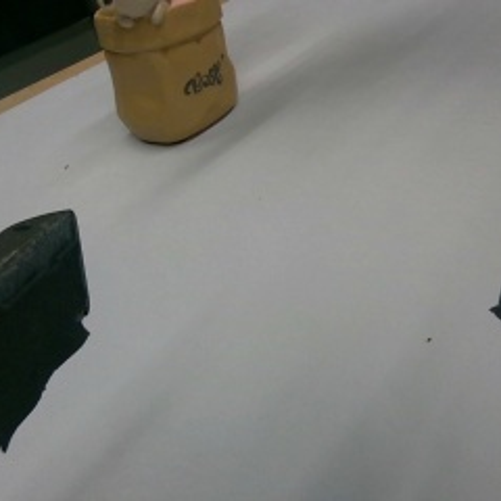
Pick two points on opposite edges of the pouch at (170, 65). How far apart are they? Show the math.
Physical size ~ 7.6 cm
Edges: (112, 78), (228, 54)
Size in the image = sqrt((228 - 112)**2 + (78 - 54)**2) = 118 px
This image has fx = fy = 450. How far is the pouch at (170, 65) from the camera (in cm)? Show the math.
Distance from the camera = focal length * physical size / size in the image = 450 * 7.6 / 118 = 29.0 cm
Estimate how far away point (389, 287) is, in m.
0.183
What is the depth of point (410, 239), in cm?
20.1
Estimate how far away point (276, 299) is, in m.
0.188
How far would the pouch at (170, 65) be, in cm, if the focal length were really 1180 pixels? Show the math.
Distance from the camera = focal length * physical size / size in the image = 1180 * 7.6 / 118 = 76.0 cm
